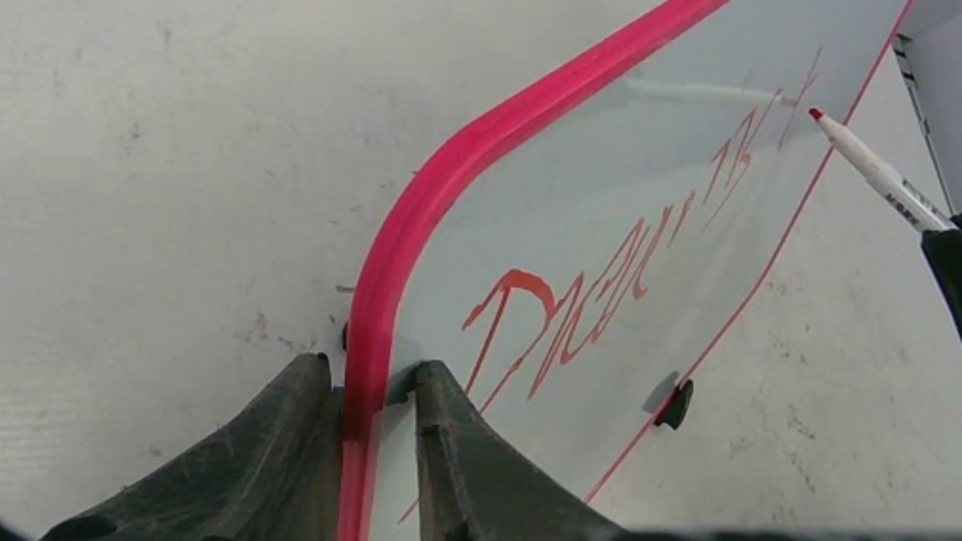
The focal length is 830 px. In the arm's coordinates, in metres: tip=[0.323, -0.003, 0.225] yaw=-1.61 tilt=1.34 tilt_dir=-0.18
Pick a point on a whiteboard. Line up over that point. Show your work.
Whiteboard: pixel (581, 237)
Where the gripper would land: (372, 374)
Offset right in the picture ≈ 0.051 m
Offset up in the picture ≈ 0.040 m
Picture right, in the arm's axes = (cos(yaw), sin(yaw)) = (cos(-1.61), sin(-1.61)) = (-0.039, -0.999)
Picture up, in the arm's axes = (-sin(yaw), cos(yaw)) = (0.999, -0.039)
Move = offset right × picture right + offset up × picture up = 0.051 × (-0.039, -0.999) + 0.040 × (0.999, -0.039) = (0.038, -0.053) m
New position = tip + move = (0.323, -0.003) + (0.038, -0.053) = (0.361, -0.056) m
Length of the move = √(0.038² + (-0.053)²) = 0.065 m
Lined up before the move (within 0.02 m)? 0.065 ≥ 0.02, so no
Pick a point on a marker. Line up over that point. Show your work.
Marker: pixel (879, 174)
Where the gripper would land: (372, 374)
Offset right in the picture ≈ 0.225 m
Offset up in the picture ≈ 0.121 m
Picture right, in the arm's axes = (cos(yaw), sin(yaw)) = (cos(-1.61), sin(-1.61)) = (-0.039, -0.999)
Picture up, in the arm's axes = (-sin(yaw), cos(yaw)) = (0.999, -0.039)
Move = offset right × picture right + offset up × picture up = 0.225 × (-0.039, -0.999) + 0.121 × (0.999, -0.039) = (0.112, -0.229) m
New position = tip + move = (0.323, -0.003) + (0.112, -0.229) = (0.435, -0.232) m
Length of the move = √(0.112² + (-0.229)²) = 0.255 m
Lined up before the move (within 0.02 m)? 0.255 ≥ 0.02, so no
